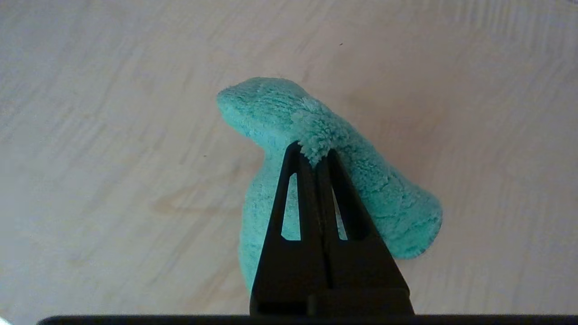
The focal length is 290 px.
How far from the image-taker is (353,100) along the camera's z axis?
0.912 feet

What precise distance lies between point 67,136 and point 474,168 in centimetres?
39.6

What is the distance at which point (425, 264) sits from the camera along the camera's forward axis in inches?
9.59

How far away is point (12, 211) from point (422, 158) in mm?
397

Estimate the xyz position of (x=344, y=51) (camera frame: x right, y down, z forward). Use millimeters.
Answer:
(54, -113, 290)

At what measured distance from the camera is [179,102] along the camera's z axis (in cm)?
29.1

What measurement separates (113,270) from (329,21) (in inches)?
12.52

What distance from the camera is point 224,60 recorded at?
0.977 ft

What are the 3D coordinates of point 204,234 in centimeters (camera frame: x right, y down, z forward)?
(-7.7, 6.3, 26.1)

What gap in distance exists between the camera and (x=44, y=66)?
0.316 meters

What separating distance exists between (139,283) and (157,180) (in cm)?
9.4

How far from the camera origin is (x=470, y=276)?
0.781ft

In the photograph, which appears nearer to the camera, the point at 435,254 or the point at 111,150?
the point at 435,254

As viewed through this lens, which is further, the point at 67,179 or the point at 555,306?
the point at 67,179

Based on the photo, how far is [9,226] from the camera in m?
0.281

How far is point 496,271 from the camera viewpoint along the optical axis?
237 millimetres
